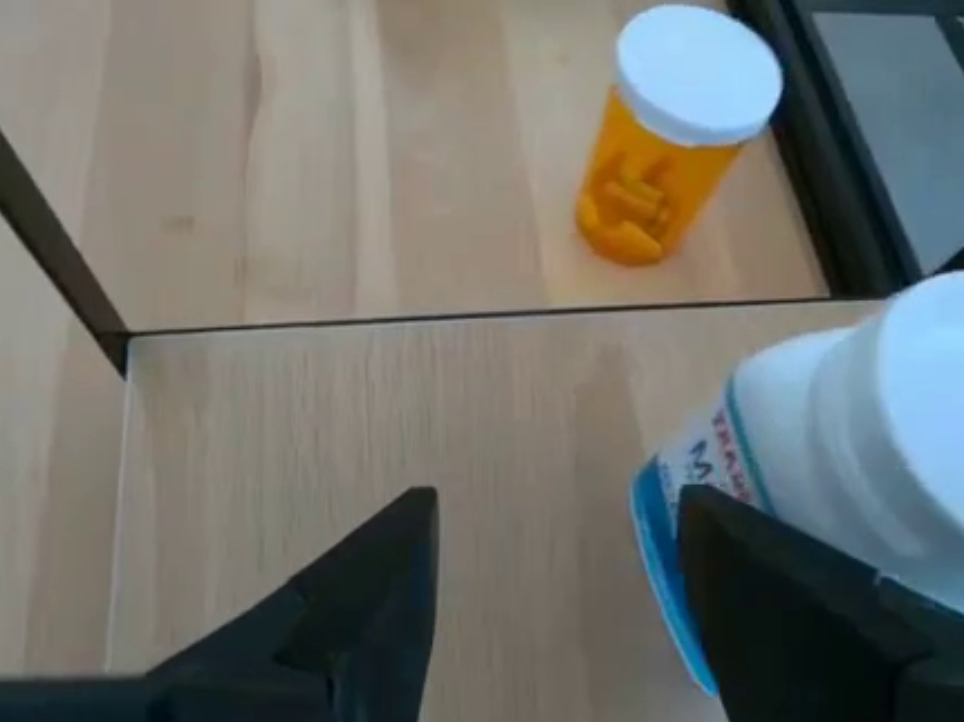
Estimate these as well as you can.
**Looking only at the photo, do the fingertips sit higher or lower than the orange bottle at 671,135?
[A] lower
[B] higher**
A

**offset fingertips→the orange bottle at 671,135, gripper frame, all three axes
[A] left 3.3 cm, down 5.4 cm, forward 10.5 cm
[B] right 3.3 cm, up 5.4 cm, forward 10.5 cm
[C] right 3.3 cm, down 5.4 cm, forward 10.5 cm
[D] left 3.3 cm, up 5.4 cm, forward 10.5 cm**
B

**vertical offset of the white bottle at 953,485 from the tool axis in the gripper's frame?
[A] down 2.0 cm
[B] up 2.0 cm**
B

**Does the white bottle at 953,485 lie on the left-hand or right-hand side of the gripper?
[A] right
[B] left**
A

